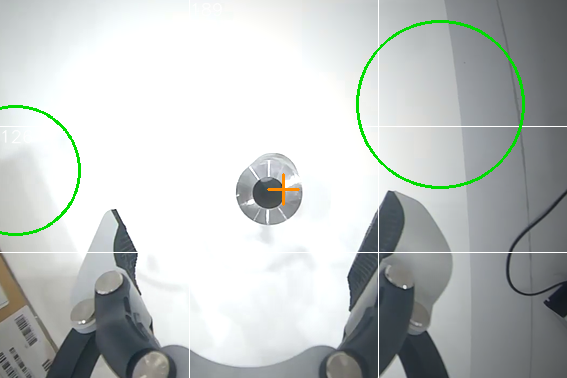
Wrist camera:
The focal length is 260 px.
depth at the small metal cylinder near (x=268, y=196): 14cm
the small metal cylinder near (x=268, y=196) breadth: 4cm
